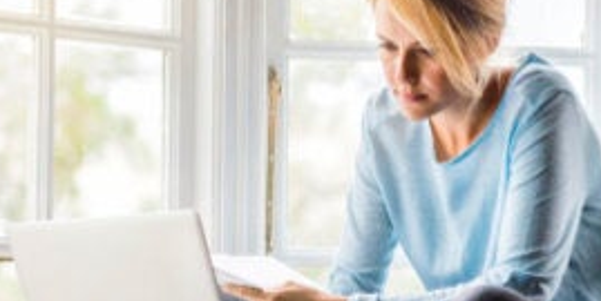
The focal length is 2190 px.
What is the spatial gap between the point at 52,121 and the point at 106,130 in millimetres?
109

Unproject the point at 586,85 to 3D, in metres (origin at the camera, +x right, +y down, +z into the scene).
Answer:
(0.52, -0.12, 3.96)

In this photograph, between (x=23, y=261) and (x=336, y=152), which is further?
(x=336, y=152)

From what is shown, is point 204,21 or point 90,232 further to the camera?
point 204,21

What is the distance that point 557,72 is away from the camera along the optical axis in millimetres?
3425

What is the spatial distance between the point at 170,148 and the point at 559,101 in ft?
2.34

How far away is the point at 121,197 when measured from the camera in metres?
3.67

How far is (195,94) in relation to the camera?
374cm

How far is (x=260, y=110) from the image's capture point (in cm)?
375

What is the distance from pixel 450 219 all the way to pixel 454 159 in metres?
0.10

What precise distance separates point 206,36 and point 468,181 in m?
0.56

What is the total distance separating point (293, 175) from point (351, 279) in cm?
30

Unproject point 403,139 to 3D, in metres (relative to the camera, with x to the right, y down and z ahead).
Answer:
(0.17, -0.02, 3.56)

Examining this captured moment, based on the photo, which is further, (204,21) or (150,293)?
(204,21)

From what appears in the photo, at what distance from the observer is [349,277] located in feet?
11.8

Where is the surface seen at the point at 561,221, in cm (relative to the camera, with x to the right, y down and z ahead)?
(39, 11, 328)

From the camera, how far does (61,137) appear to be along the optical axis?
3.59 metres

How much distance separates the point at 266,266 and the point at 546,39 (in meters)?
0.84

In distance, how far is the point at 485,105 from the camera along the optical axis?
3.48 m

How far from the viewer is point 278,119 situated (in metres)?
3.79

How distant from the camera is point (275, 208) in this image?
377cm
